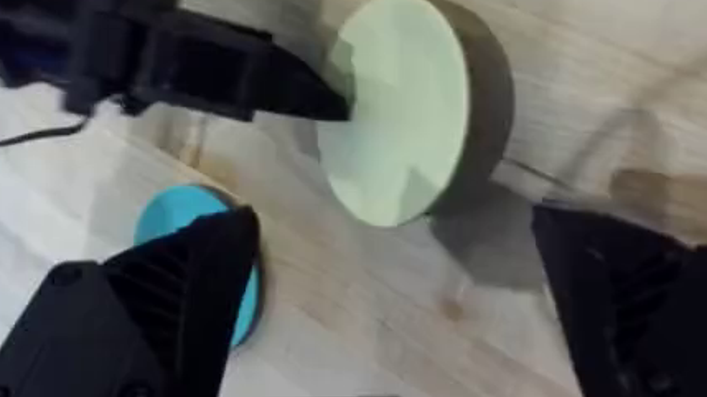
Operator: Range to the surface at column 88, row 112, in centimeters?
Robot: 25.9
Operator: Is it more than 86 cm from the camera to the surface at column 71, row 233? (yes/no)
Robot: no
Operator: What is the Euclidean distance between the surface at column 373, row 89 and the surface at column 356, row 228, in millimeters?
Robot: 81
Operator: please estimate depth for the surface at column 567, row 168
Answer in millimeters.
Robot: 273
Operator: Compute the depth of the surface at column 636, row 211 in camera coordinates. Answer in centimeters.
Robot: 25.9
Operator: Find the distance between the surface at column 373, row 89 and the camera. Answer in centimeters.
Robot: 30.5
